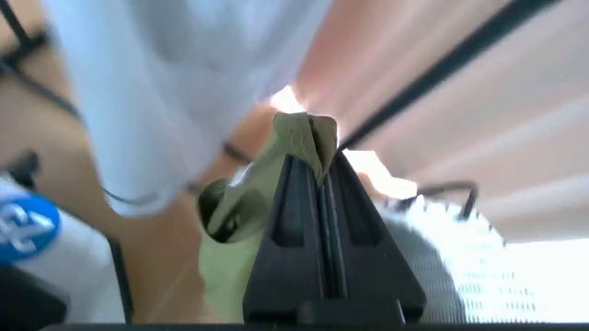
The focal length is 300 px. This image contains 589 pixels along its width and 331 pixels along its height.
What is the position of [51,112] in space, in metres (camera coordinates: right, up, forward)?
(-0.563, 0.128, 0.688)

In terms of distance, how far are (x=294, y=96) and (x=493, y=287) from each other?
28.00 inches

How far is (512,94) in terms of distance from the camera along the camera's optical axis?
0.64 metres

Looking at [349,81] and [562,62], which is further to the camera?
[349,81]

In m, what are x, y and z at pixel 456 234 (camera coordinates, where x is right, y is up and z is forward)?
(0.303, -0.126, 0.552)

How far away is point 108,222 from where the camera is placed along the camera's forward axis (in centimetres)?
66.8

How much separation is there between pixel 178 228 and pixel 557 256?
996mm

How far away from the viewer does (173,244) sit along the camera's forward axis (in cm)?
70.2

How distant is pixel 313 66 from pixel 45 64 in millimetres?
664

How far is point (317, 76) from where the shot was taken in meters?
0.84

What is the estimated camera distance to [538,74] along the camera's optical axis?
1.919 feet

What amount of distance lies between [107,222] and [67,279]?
0.719ft

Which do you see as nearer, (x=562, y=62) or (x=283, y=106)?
(x=562, y=62)

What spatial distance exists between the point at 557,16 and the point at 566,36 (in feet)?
0.15

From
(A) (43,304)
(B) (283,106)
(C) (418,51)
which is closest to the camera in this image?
(A) (43,304)

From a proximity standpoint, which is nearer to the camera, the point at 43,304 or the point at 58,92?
the point at 43,304

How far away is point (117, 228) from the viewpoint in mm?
672

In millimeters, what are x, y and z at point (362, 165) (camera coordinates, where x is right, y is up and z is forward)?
(224, 7, 972)

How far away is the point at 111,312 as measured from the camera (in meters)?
0.45

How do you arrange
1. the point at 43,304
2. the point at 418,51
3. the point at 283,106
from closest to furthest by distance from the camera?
the point at 43,304, the point at 418,51, the point at 283,106

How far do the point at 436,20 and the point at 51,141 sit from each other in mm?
870

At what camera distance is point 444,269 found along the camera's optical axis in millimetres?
636

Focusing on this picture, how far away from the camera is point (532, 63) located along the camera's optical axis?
577mm
